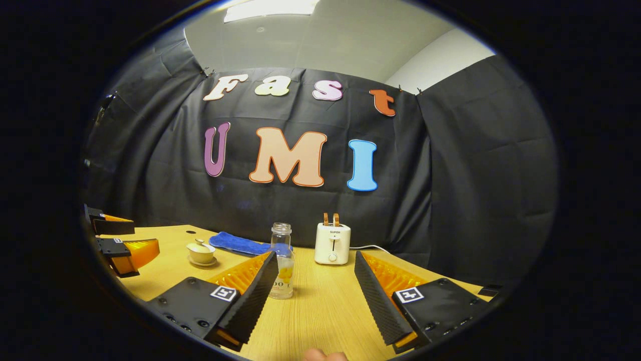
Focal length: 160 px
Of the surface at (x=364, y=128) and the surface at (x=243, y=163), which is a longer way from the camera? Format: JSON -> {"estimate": "surface at (x=364, y=128)"}
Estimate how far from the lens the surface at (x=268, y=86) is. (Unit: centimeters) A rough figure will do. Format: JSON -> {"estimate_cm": 85}
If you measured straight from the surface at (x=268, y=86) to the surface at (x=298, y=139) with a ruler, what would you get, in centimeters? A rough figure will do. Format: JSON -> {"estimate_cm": 54}
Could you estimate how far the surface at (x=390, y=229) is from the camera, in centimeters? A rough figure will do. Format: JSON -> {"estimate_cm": 78}
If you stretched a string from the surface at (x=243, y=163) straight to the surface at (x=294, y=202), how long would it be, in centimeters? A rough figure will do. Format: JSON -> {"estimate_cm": 35}
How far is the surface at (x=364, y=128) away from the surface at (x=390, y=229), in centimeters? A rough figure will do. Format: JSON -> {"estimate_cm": 66}
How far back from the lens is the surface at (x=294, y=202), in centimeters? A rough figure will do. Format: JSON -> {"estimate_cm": 76}
